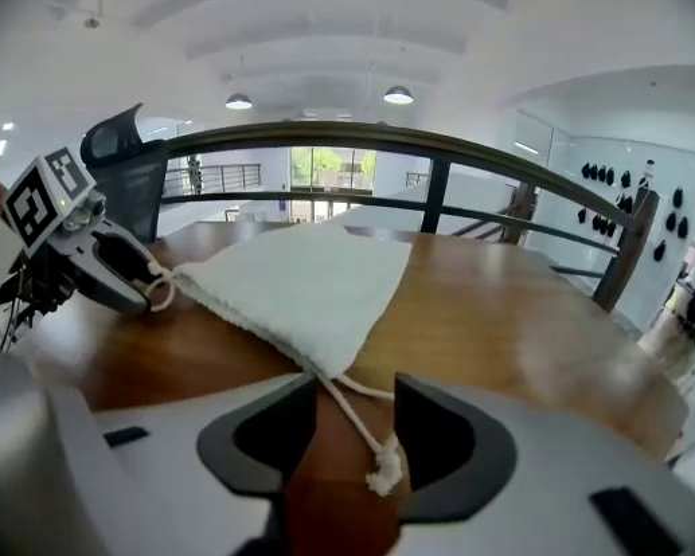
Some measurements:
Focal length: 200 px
The scene depth at pixel (219, 376) is 14.0 cm.
Pixel (249, 372) has a depth from the camera of 14.8 cm.
Pixel (499, 198) is at a depth of 197.0 cm.
In camera coordinates, pixel (503, 321) has a depth of 21.7 cm.
In this image, the depth of pixel (347, 447) is roughly 10.7 cm.
The range from the camera to pixel (321, 357) is 16.4 cm.
